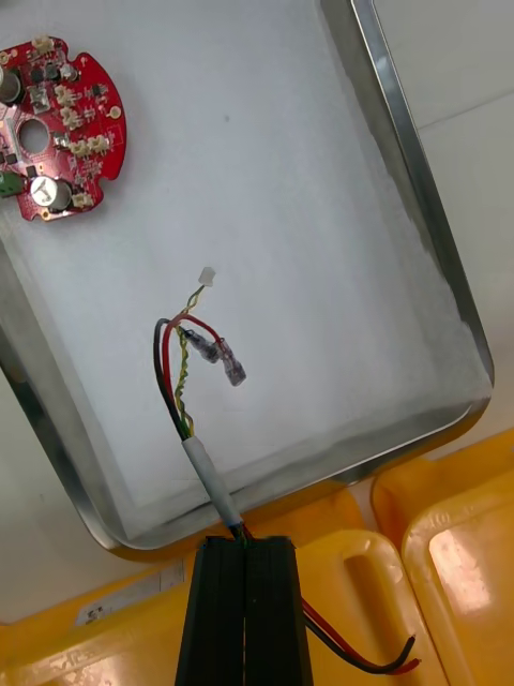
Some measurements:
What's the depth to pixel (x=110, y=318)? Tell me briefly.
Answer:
Pixel (x=110, y=318) has a depth from the camera of 258 mm.
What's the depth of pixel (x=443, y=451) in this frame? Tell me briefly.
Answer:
The scene depth at pixel (x=443, y=451) is 285 mm.
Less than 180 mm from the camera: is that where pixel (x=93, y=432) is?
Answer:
no
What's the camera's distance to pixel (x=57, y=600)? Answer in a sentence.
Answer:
From the viewpoint of this photo, pixel (x=57, y=600) is 287 mm away.
